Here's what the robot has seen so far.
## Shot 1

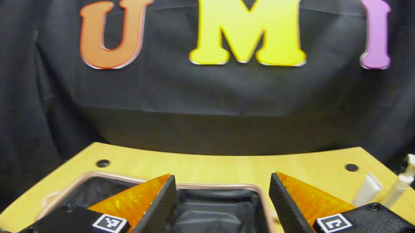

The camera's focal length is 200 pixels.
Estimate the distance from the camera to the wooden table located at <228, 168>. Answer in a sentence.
The camera is 55.5 cm from the wooden table located at <228, 168>.
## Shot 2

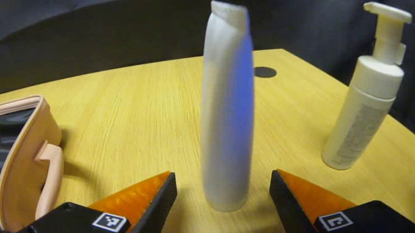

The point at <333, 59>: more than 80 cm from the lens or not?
No
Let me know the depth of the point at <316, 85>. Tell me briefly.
30.4 cm, roughly.
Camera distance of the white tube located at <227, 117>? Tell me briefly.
About 9.5 cm from the camera.
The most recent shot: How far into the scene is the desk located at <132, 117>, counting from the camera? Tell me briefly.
The depth is 26.5 cm.
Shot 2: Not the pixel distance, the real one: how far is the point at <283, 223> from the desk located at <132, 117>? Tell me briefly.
Estimated: 24.0 cm.
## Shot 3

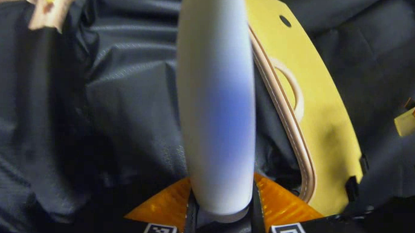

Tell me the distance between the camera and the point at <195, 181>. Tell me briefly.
9.5 cm from the camera.
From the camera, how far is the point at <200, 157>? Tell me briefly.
Maybe 8.3 cm.
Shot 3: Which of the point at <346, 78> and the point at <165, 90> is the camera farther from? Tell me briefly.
My answer is the point at <346, 78>.
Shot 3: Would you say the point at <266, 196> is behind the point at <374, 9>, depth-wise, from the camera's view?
No
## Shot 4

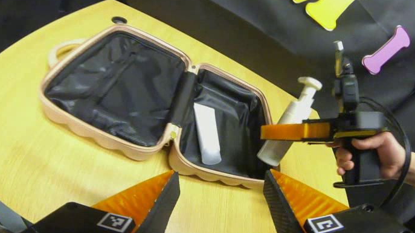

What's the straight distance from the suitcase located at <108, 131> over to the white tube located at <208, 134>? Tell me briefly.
The distance is about 19.1 cm.
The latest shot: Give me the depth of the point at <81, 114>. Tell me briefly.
Looks like 22.8 cm.
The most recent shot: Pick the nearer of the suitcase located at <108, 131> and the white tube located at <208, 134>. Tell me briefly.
It looks like the suitcase is nearer.
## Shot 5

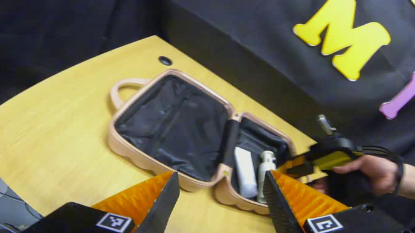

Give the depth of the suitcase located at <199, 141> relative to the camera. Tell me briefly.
It's roughly 37.4 cm from the lens.
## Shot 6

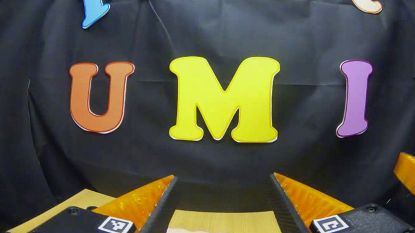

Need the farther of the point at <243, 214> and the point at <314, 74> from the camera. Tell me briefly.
The point at <243, 214>.
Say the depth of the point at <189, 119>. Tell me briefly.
Roughly 55.6 cm from the viewpoint.
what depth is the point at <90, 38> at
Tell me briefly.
Close to 57.8 cm.
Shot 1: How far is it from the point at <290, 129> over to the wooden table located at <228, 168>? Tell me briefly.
It comes to 23.4 cm.
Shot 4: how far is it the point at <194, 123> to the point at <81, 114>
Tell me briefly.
It comes to 22.5 cm.
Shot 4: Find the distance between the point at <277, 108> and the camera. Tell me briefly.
68.1 cm.
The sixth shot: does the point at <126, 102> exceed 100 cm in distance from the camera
No
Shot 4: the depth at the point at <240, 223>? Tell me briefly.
About 31.6 cm.
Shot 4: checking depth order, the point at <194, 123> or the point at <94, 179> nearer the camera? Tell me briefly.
The point at <94, 179> is the nearer one.
